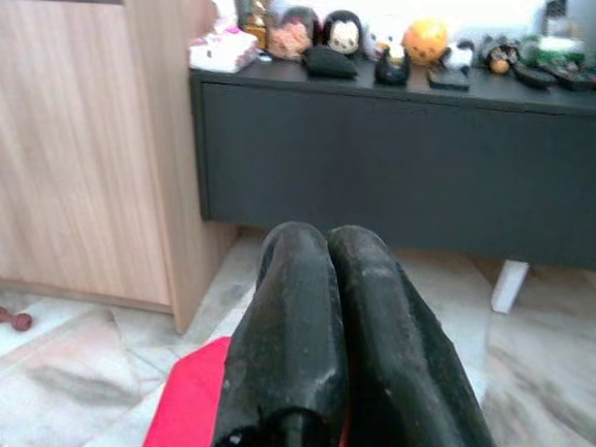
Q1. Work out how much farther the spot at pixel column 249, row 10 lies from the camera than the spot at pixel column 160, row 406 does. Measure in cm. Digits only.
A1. 67.9

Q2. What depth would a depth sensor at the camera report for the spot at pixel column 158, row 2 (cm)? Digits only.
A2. 65.8

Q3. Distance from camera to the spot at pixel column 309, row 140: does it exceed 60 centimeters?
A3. Yes

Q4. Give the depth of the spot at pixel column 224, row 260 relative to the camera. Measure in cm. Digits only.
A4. 116.4

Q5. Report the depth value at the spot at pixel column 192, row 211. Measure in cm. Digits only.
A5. 90.5

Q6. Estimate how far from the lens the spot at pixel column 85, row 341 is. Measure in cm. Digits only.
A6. 90.4

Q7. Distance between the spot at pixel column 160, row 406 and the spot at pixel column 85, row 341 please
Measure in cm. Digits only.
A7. 69.2

